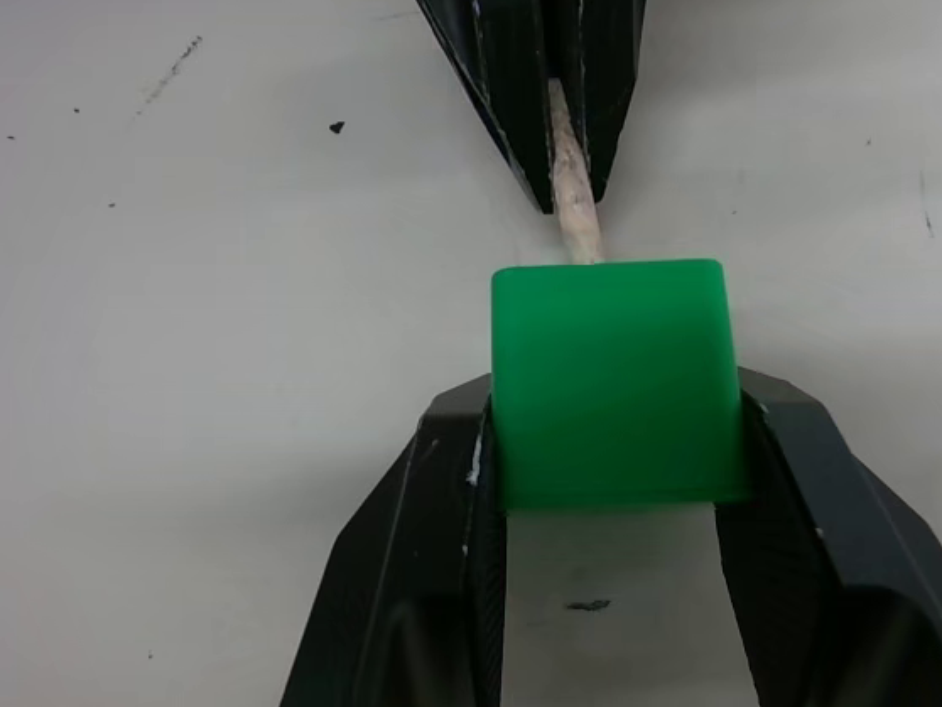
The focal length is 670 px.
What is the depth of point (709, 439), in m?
0.074
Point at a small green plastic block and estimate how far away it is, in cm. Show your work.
Location: (613, 355)
Edge pixels: (491, 390), (737, 379)
Span in pixels = √((737 - 491)² + (390 - 379)²) = 246 px
True span ≈ 2.8 cm
Distance from the camera = focal length · true span / span in pixels = 670 · 2.8 / 246 = 7.6 cm
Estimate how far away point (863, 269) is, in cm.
10.5
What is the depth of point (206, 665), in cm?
9.0
